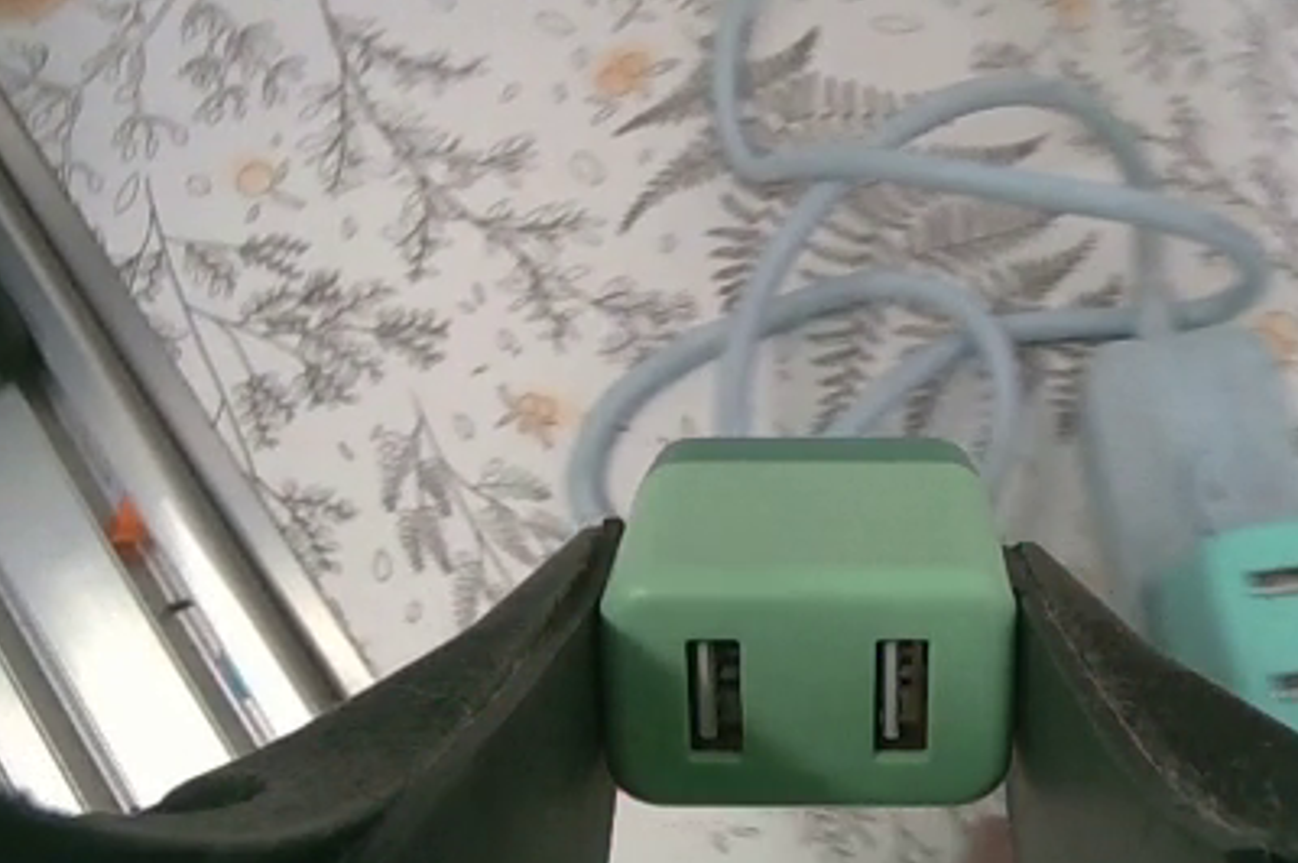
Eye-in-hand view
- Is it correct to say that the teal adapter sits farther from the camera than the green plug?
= yes
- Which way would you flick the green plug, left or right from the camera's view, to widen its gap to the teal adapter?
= left
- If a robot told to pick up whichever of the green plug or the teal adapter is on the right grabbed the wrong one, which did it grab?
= the green plug
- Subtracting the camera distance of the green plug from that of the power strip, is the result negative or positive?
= positive
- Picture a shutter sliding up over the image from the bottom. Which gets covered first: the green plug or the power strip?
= the green plug
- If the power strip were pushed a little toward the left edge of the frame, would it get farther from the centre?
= no
